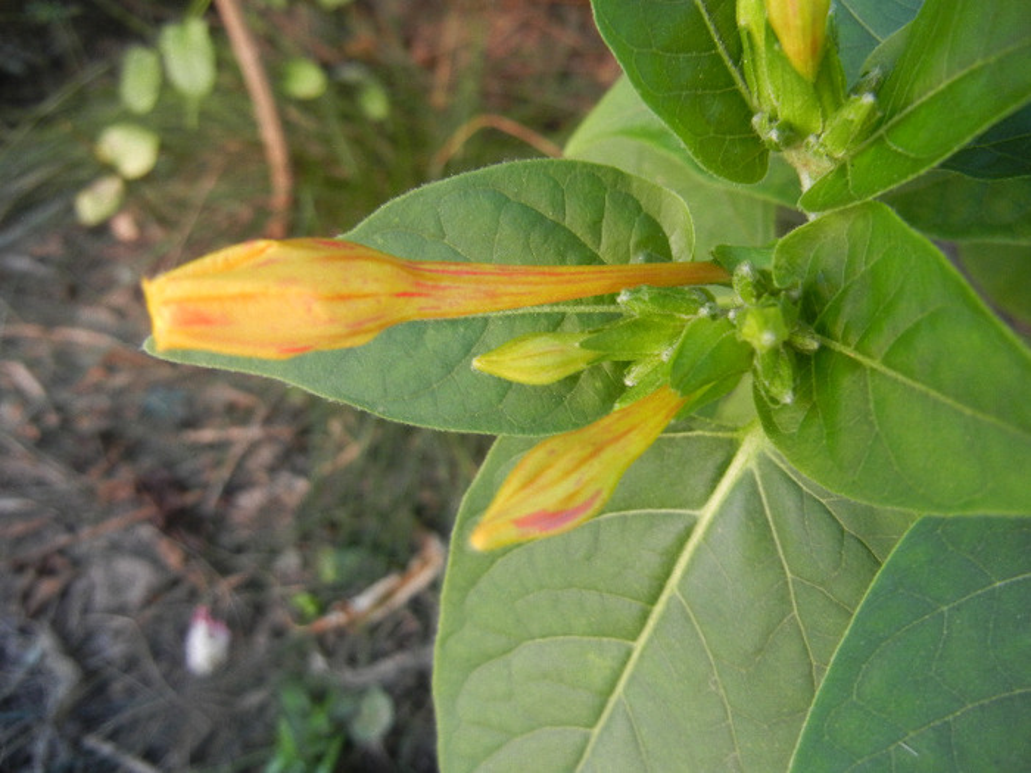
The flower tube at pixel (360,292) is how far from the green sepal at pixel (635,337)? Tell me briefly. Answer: That's roughly 2.2 cm.
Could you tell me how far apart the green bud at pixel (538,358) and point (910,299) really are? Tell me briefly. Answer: It comes to 2.8 cm.
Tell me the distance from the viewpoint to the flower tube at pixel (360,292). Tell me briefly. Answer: Roughly 8.4 cm.
